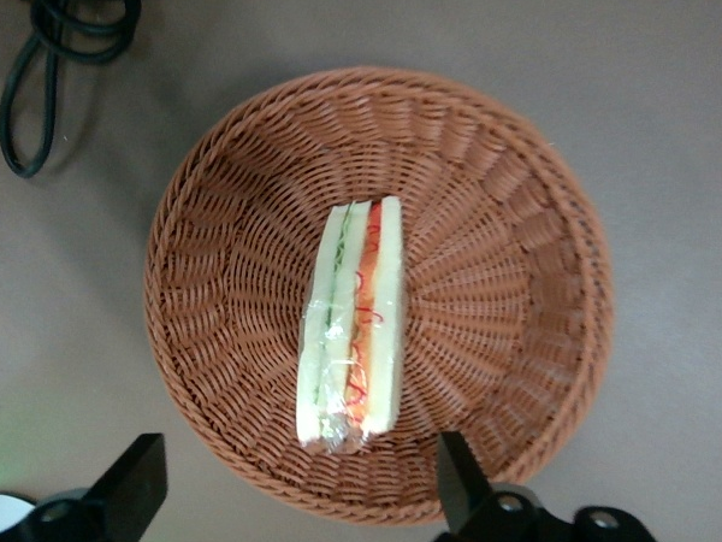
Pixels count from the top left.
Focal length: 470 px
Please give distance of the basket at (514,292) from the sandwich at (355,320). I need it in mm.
123 millimetres
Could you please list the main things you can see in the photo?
Basket, wrapped sandwich, dark cable, gripper fingers
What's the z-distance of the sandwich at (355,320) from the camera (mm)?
249 millimetres
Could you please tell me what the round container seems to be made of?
Woven wicker or a similar material
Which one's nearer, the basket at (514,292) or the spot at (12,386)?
the basket at (514,292)
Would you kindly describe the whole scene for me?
A round, reddish-brown woven basket sits on a plain grey surface with a wrapped sandwich inside it. A dark looped cord lies at the top left. Two black gripper fingers reach in from the bottom edge.
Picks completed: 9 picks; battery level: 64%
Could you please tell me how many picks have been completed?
9 picks
